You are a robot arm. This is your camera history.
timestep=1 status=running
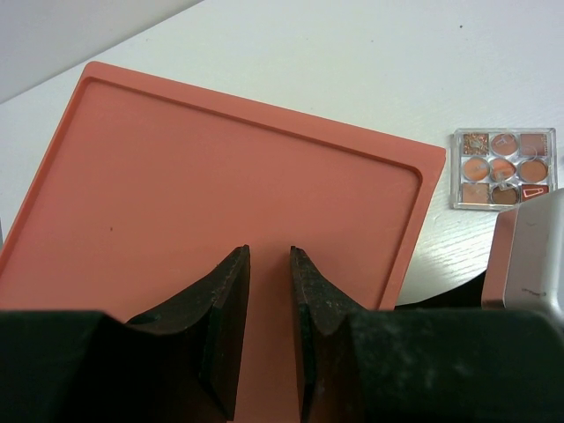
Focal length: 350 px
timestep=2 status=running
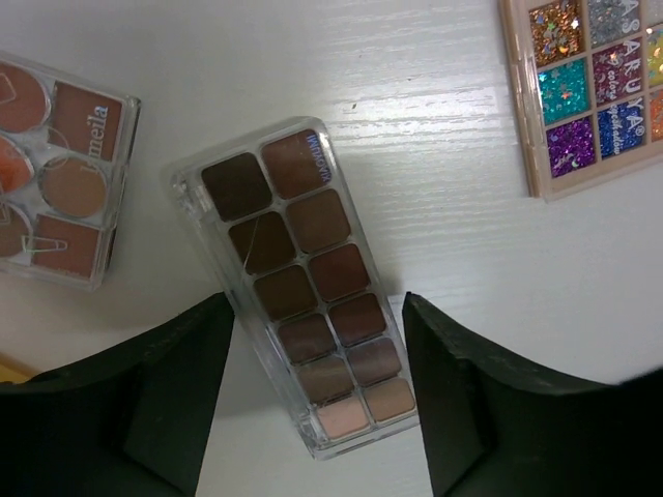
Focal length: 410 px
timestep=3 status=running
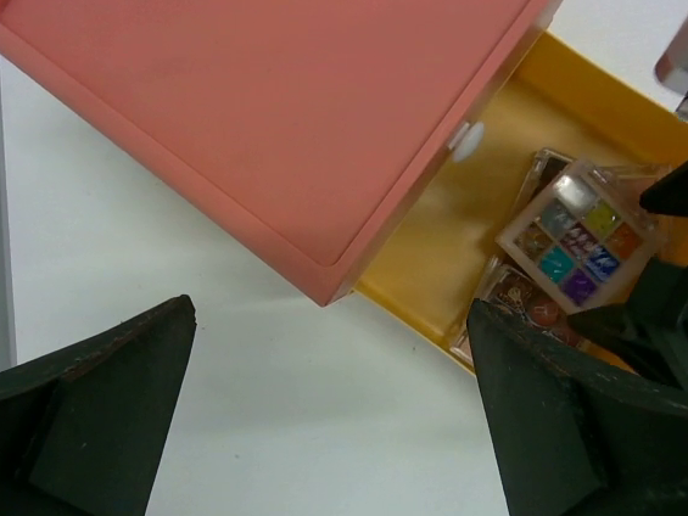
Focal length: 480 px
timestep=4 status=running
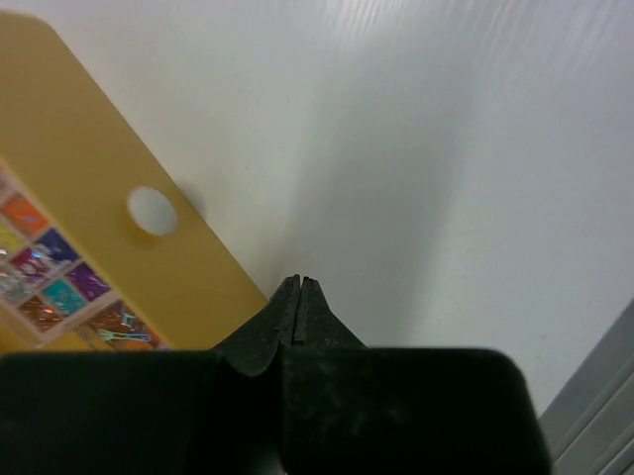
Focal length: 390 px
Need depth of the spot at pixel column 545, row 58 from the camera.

14.7 cm

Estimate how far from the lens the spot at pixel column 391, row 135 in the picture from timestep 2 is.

13.7 cm

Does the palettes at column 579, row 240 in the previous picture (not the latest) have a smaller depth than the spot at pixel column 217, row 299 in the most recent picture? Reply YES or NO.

NO

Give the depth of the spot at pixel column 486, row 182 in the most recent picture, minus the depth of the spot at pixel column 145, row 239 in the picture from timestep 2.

3.1 cm

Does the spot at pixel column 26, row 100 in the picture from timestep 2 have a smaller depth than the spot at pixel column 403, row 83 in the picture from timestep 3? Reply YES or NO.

YES

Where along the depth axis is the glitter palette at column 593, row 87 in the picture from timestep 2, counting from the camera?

13.8 cm

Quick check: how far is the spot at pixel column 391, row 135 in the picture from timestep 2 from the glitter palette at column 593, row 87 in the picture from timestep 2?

7.1 cm

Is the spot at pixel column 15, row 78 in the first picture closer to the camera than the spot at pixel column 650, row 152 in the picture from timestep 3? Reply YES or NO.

NO

